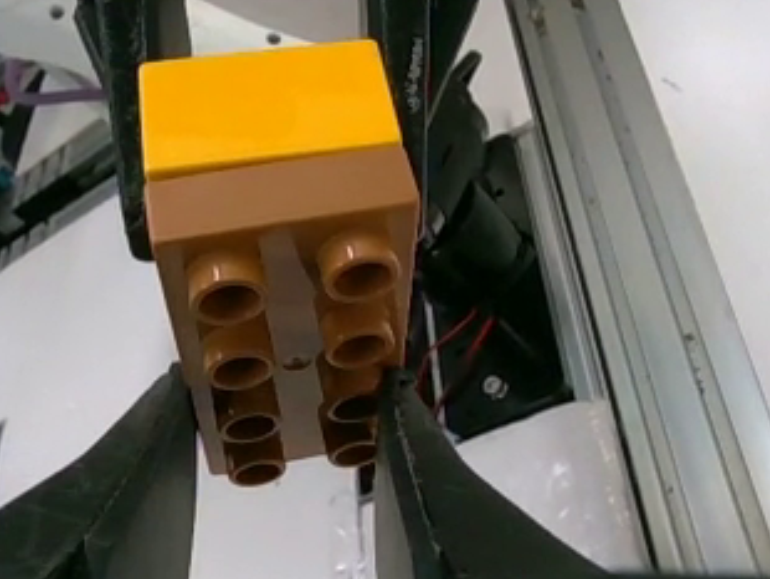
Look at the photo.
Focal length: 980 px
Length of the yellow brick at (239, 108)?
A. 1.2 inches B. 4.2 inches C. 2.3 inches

A

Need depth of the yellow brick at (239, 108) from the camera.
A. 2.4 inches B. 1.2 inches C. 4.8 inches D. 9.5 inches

C

